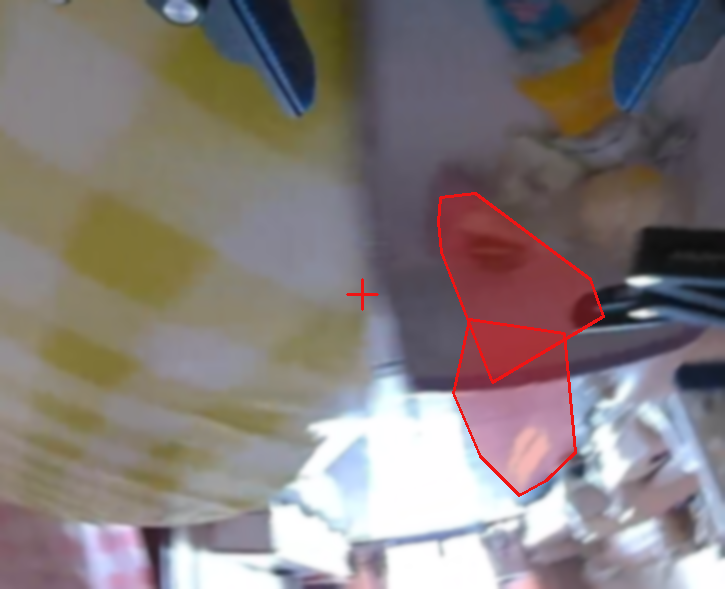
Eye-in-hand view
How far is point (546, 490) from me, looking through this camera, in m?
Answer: 3.81 m
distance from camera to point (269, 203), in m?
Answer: 0.18 m
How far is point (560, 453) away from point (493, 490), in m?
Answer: 0.82 m
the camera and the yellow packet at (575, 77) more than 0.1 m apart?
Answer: yes
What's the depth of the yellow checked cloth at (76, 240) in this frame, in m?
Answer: 0.19 m
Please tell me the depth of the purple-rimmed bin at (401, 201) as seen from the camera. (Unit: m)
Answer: 0.34 m
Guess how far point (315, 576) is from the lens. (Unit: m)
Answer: 3.89 m
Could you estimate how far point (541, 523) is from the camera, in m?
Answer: 3.70 m
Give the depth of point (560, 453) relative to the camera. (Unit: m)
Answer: 3.05 m
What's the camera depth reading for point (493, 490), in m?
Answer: 3.62 m
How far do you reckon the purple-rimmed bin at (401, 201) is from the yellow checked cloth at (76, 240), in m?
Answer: 0.23 m
